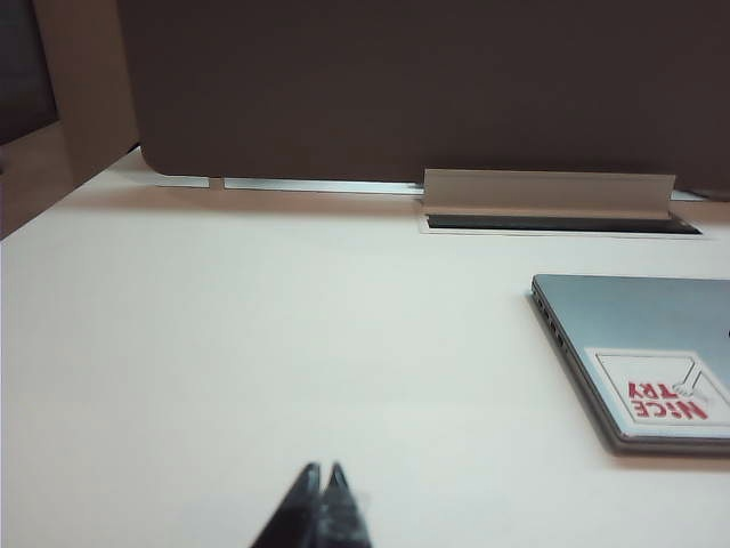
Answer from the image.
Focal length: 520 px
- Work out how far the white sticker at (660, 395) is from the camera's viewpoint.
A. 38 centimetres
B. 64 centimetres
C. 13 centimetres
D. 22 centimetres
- A.
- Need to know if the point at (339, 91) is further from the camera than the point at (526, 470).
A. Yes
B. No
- A.
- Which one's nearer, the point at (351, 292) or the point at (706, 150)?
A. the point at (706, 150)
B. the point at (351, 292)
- B.
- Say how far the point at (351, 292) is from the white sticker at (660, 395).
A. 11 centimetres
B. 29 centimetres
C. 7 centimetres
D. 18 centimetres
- B.
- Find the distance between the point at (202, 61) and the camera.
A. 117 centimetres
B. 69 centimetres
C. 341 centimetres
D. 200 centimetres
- B.
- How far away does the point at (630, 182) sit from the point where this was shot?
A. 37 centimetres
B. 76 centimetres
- B.
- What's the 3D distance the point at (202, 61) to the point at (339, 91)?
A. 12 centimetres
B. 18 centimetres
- B.
